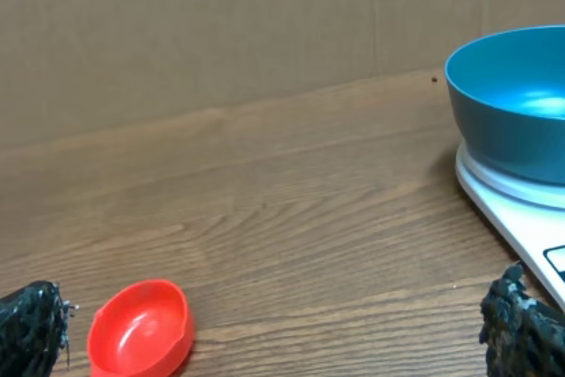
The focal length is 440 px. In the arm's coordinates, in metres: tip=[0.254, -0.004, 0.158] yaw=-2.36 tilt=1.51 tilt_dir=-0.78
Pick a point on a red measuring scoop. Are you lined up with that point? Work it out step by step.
Red measuring scoop: at (139, 339)
Where the gripper would land if lowered vertically: below the picture
Gap right in the picture ≈ -0.114 m
Gap up in the picture ≈ 0.119 m
Picture right, in the arm's axes = (cos(yaw), sin(yaw)) = (cos(-2.36), sin(-2.36)) = (-0.710, -0.704)
Picture up, in the arm's axes = (-sin(yaw), cos(yaw)) = (0.704, -0.710)
Move = gap right · picture right + gap up · picture up = -0.114 · (-0.710, -0.704) + 0.119 · (0.704, -0.710) = (0.165, -0.004) m
Target = tip + move = (0.254, -0.004) + (0.165, -0.004) = (0.419, -0.008) m
Length of the move = √(0.165² + (-0.004)²) = 0.165 m
Lined up (within 0.02 m)? 0.165 ≥ 0.02, so no
